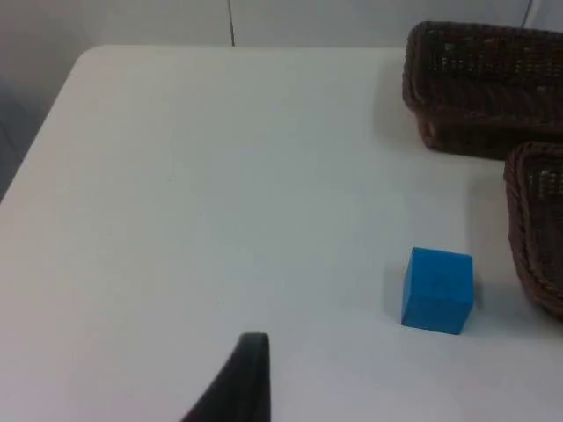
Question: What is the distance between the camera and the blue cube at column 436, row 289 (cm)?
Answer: approx. 42.8 cm

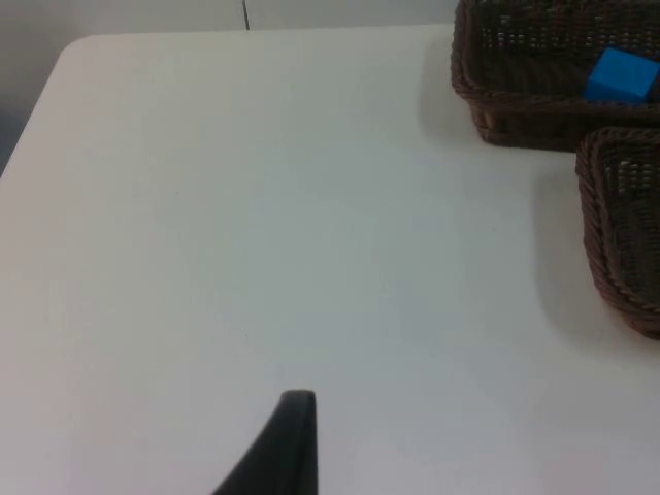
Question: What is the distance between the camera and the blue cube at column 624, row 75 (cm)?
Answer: approx. 55.4 cm

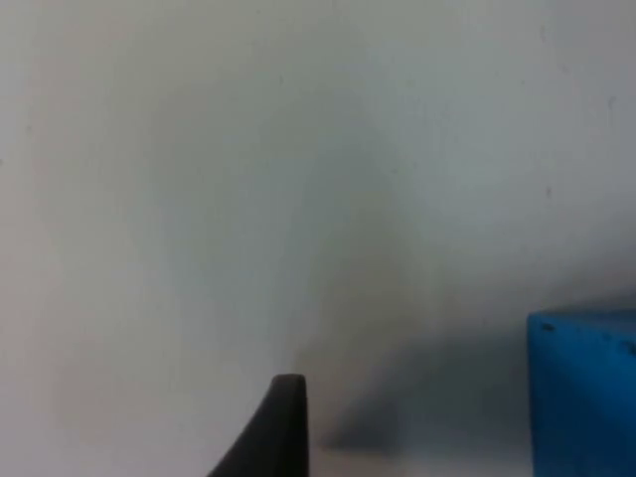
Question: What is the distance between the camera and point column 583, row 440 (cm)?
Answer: approx. 10.0 cm

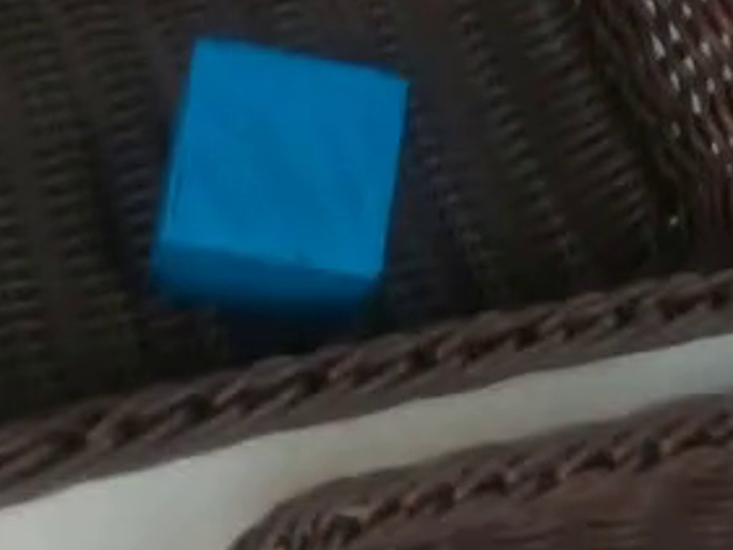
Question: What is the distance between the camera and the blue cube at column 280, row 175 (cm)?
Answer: approx. 34.8 cm

